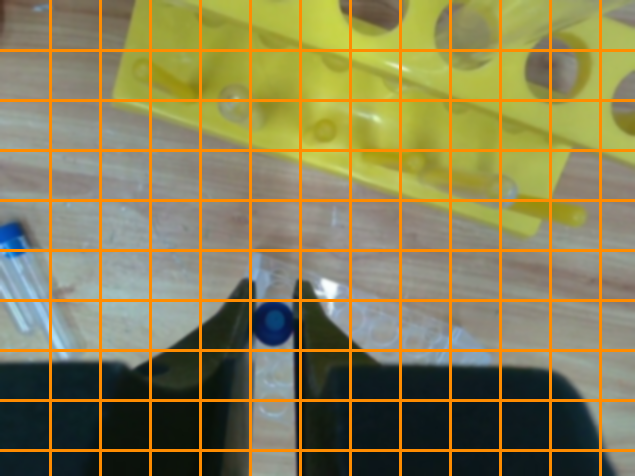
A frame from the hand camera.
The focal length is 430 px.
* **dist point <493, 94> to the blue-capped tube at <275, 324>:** 10 centimetres
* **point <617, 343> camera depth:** 27 centimetres
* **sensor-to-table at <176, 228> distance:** 23 centimetres
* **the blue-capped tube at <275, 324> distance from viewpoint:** 13 centimetres
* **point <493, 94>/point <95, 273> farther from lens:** point <95, 273>
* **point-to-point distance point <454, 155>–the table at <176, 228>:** 15 centimetres
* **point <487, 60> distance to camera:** 14 centimetres
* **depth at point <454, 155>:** 22 centimetres
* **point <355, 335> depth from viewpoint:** 25 centimetres
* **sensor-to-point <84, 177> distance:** 22 centimetres
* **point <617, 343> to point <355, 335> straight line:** 16 centimetres
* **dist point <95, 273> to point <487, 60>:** 21 centimetres
